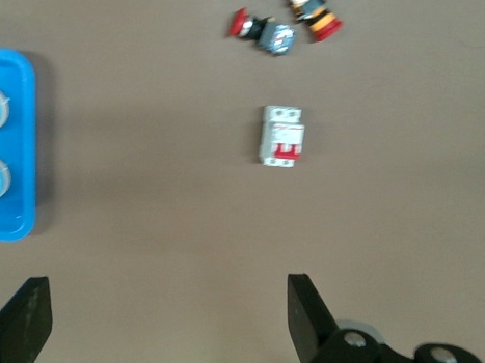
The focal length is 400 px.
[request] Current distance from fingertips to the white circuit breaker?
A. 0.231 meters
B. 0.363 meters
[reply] B. 0.363 meters
